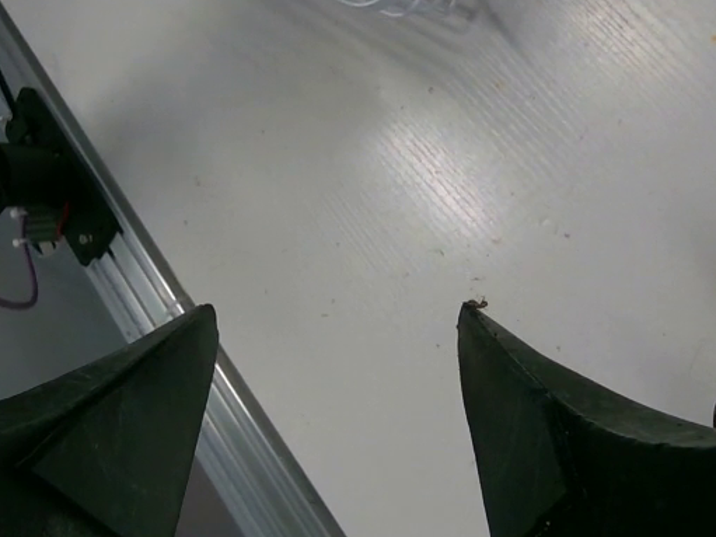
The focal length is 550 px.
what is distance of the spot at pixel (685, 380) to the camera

29.7 cm

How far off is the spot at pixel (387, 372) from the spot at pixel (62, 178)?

38.4 cm

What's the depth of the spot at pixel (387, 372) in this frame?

39.8 cm

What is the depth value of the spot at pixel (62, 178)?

54.3 cm

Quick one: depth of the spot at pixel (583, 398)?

8.5 cm

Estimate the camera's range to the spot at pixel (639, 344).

30.7 cm

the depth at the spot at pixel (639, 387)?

31.0 cm

